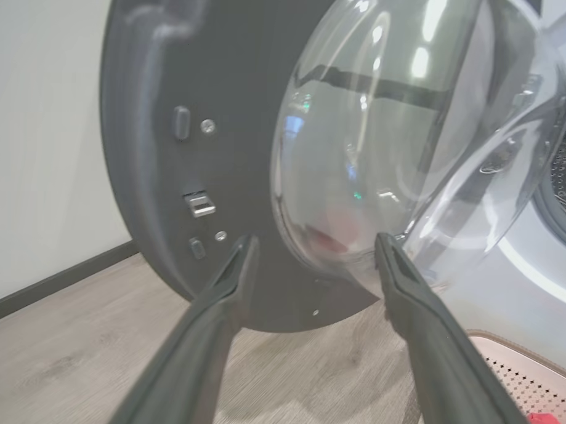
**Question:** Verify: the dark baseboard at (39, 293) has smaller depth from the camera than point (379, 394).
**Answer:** no

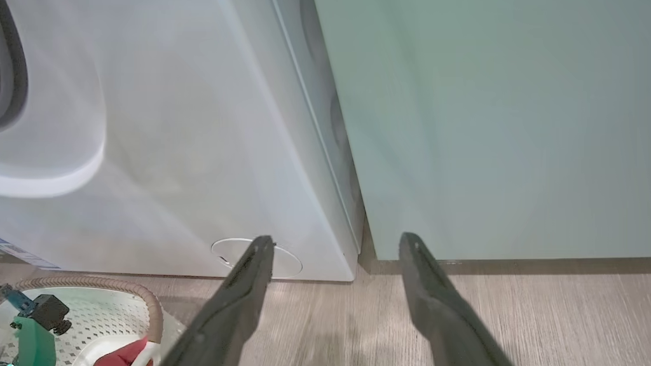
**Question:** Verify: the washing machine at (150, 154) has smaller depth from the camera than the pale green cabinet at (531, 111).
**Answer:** no

